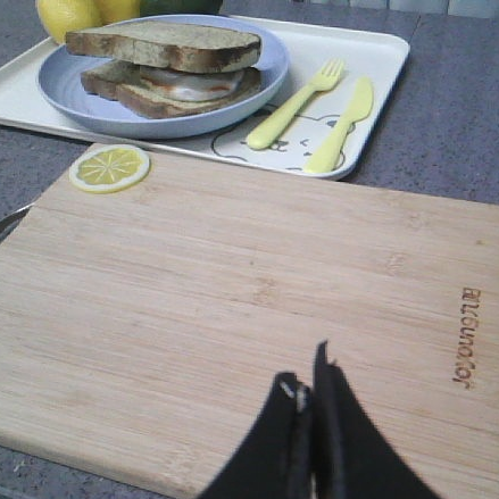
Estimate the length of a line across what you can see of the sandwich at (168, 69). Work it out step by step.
Actual size ≈ 15.0 cm
Edges: (92, 69), (255, 69)
Size in the image = 255 - 92 = 163 px
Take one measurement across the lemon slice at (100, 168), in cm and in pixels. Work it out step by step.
Actual size ≈ 5.9 cm
Edges: (69, 168), (148, 168)
Size in the image = 148 - 69 = 79 px
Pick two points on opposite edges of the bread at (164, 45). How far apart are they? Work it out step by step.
Actual size ≈ 16.3 cm
Edges: (66, 35), (259, 55)
Size in the image = √((259 - 66)² + (55 - 35)²) = 194 px
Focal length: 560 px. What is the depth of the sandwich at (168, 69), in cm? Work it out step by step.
Depth = focal length · actual size / size in the image = 560 · 15.0 / 163 = 51.5 cm
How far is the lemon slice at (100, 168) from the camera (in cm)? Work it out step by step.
Depth = focal length · actual size / size in the image = 560 · 5.9 / 79 = 41.8 cm
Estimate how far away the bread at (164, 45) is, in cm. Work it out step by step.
Depth = focal length · actual size / size in the image = 560 · 16.3 / 194 = 47.1 cm
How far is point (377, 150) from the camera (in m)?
0.470
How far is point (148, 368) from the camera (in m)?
0.298
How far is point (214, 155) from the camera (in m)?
0.466
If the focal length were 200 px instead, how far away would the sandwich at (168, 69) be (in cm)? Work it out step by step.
Depth = focal length · actual size / size in the image = 200 · 15.0 / 163 = 18.4 cm
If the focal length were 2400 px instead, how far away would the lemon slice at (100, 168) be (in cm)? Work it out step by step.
Depth = focal length · actual size / size in the image = 2400 · 5.9 / 79 = 179.2 cm
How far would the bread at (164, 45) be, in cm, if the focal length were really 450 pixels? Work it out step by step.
Depth = focal length · actual size / size in the image = 450 · 16.3 / 194 = 37.8 cm
